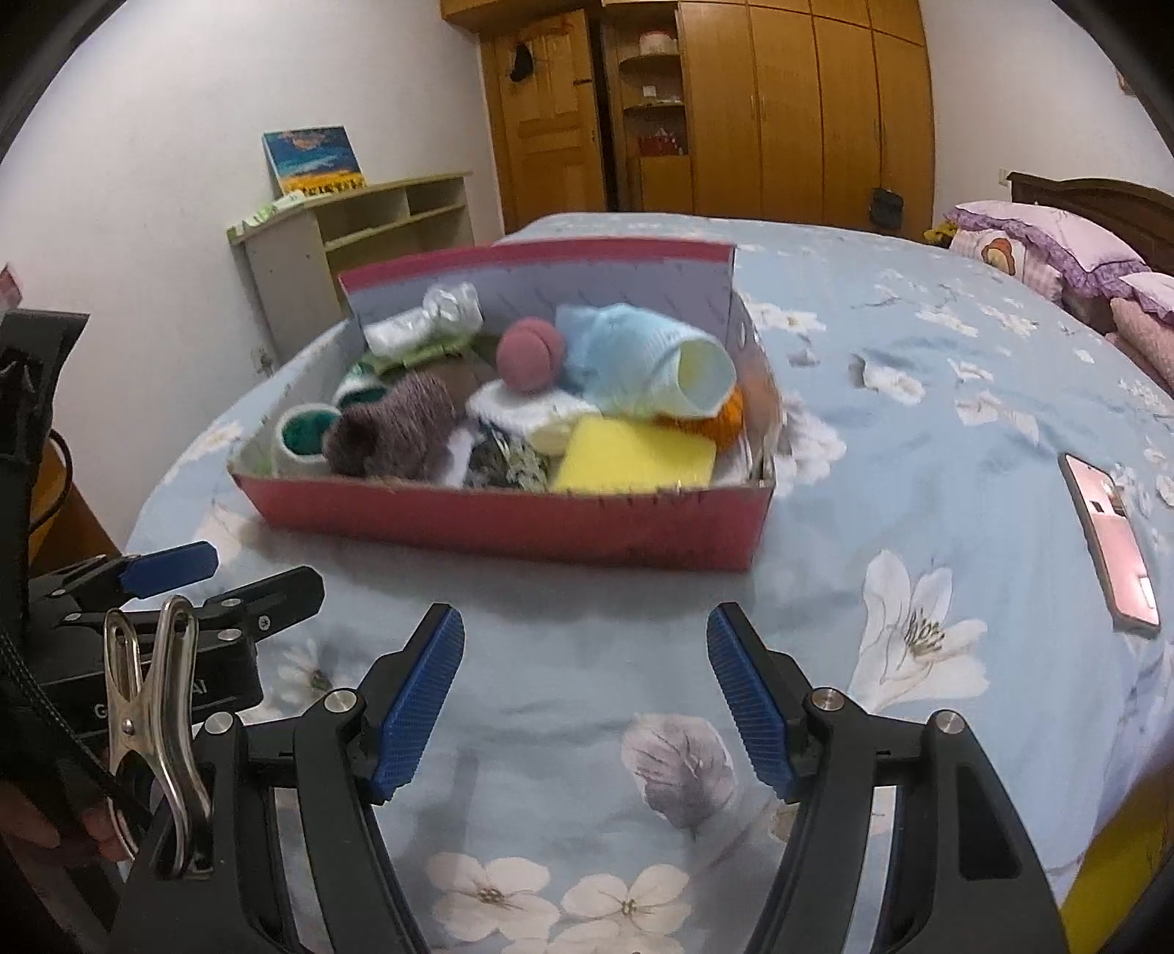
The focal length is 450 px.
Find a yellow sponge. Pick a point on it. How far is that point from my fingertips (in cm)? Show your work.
Where the fingertips would meet: at (591, 617), depth ≈ 12.9 cm
Yellow sponge: at (634, 458), depth ≈ 19.9 cm
Ahead = object depth − fingertip depth = 19.9 − 12.9 = 7.0 cm
Right of the fingertips ≈ 2.0 cm
Down from the fingertips ≈ -5.2 cm
Distance = √(ahead² + right² + down²) = √(7.0² + 2.0² + (-5.2)²) = 8.9 cm
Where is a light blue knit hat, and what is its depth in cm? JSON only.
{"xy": [638, 360], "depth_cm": 20.3}
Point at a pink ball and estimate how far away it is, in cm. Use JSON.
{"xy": [529, 354], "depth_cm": 23.6}
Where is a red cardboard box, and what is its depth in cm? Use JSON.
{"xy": [513, 525], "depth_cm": 17.7}
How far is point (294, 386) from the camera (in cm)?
24.8
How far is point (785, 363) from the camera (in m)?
0.28
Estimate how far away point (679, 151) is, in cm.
230.2
